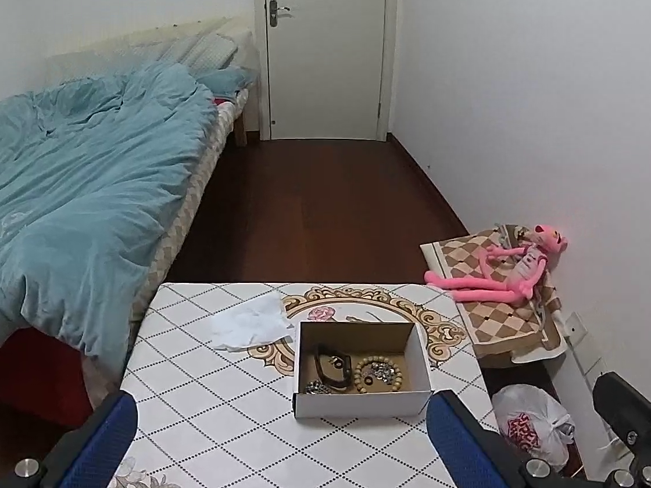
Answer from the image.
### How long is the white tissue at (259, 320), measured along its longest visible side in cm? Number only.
13.1

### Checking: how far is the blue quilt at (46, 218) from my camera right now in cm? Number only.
54.6

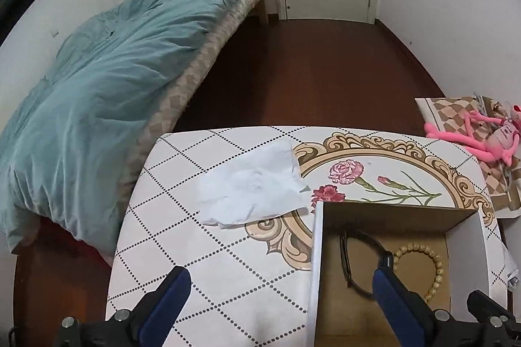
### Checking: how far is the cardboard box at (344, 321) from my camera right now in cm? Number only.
19.7

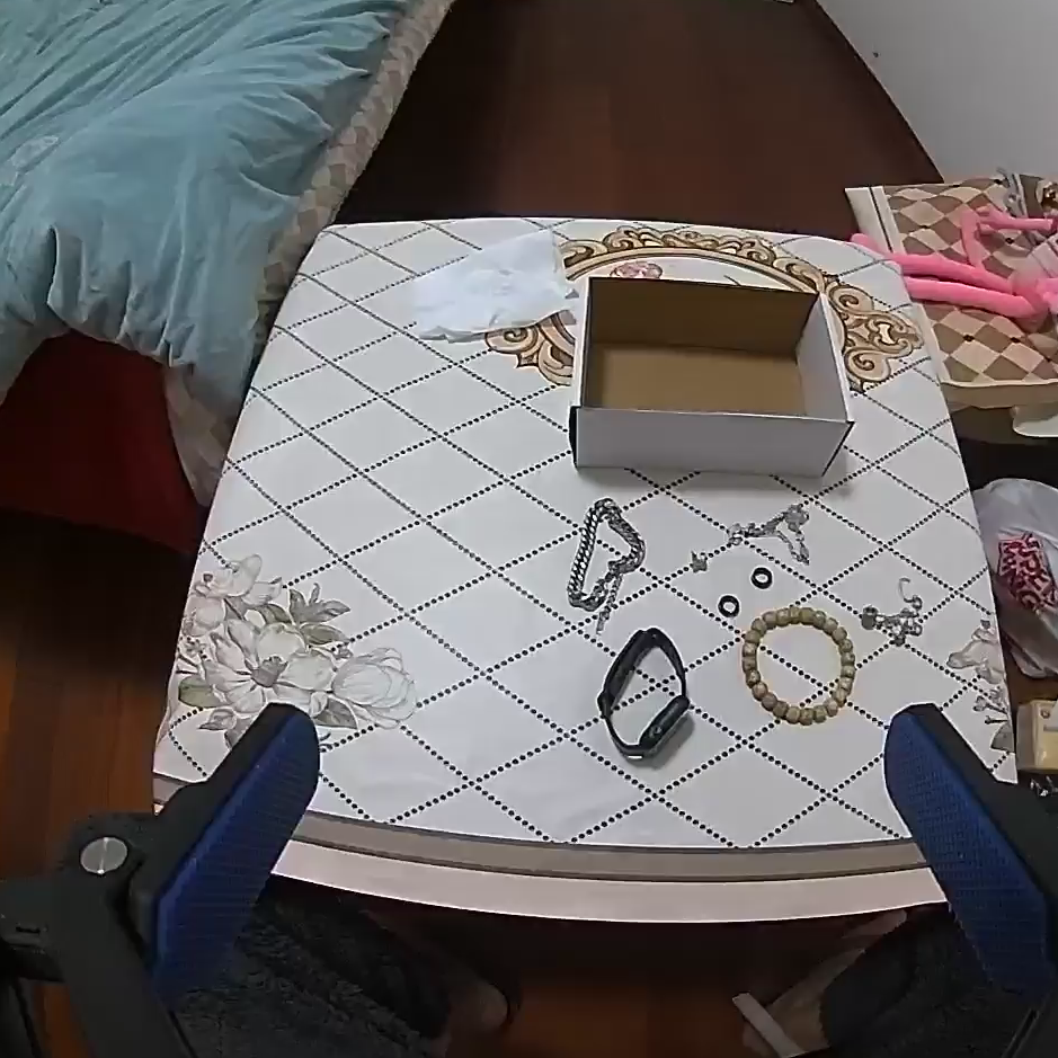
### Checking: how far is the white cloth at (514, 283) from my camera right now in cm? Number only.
55.5

